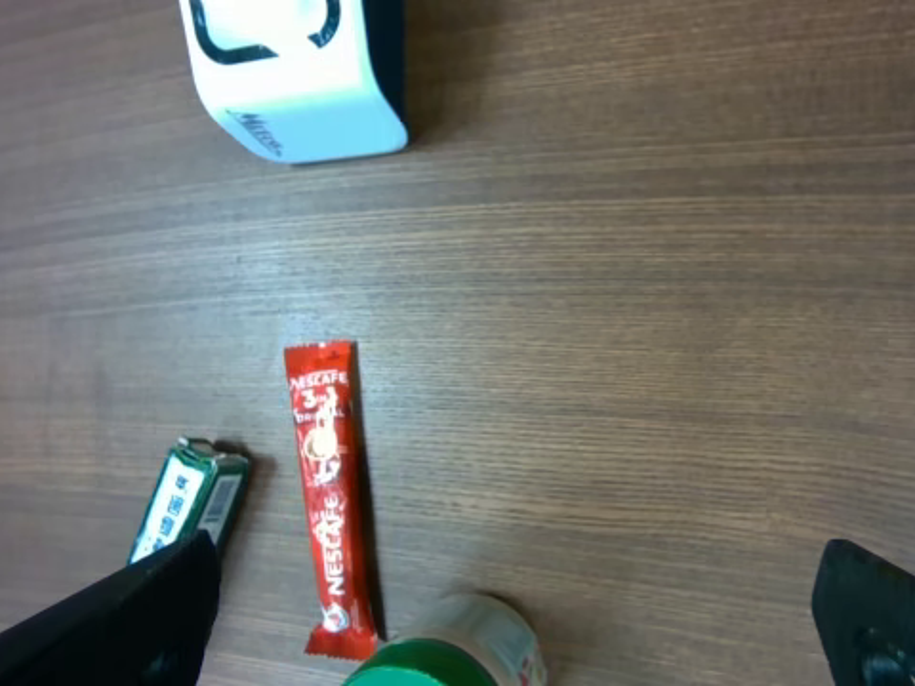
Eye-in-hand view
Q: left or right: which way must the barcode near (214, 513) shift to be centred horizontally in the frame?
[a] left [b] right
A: [b] right
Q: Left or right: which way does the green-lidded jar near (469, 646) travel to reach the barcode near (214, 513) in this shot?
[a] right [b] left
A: [b] left
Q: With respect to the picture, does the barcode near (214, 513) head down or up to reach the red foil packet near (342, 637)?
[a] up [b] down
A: [b] down
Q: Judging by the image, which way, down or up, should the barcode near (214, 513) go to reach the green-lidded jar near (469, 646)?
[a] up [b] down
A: [b] down
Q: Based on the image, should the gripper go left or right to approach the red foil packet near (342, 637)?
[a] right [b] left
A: [b] left
